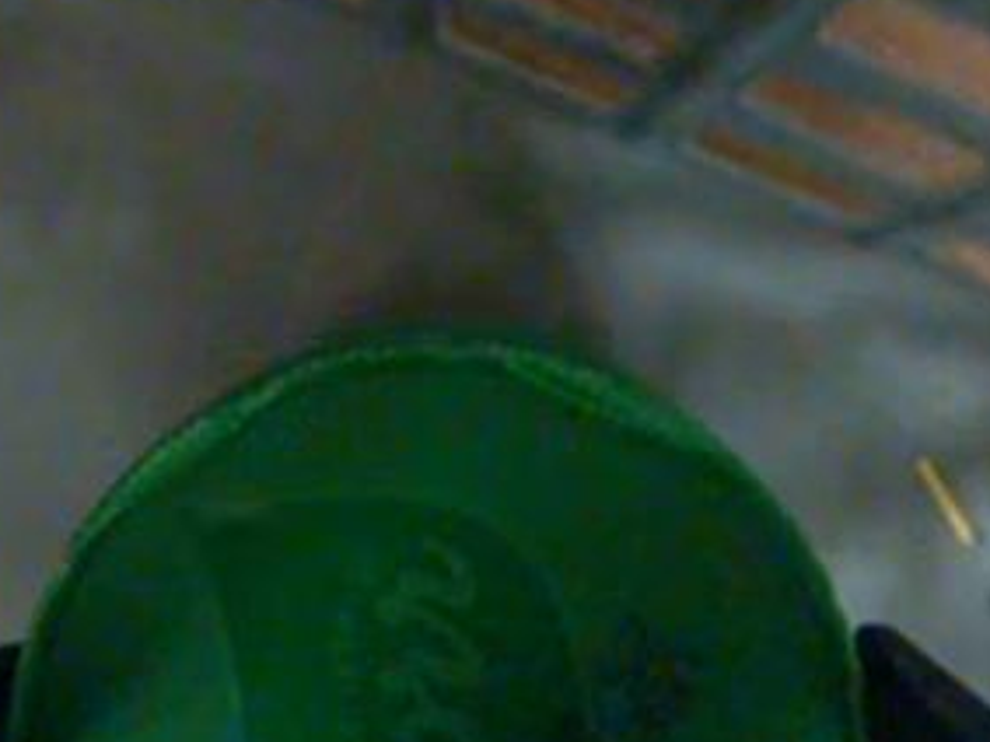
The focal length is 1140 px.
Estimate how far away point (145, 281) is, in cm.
16.9
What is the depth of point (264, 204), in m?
0.169
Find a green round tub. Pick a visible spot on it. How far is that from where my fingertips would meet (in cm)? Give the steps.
Where the fingertips would meet: pixel (443, 701), depth ≈ 9.5 cm
Green round tub: pixel (435, 596), depth ≈ 8.4 cm
Ahead = object depth - fingertip depth = 8.4 - 9.5 = -1.1 cm
Right of the fingertips ≈ 0.0 cm
Down from the fingertips ≈ -1.2 cm
Total distance = √(ahead² + right² + down²) = √((-1.1)² + 0.0² + (-1.2)²) = 1.6 cm
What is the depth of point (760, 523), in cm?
8.4
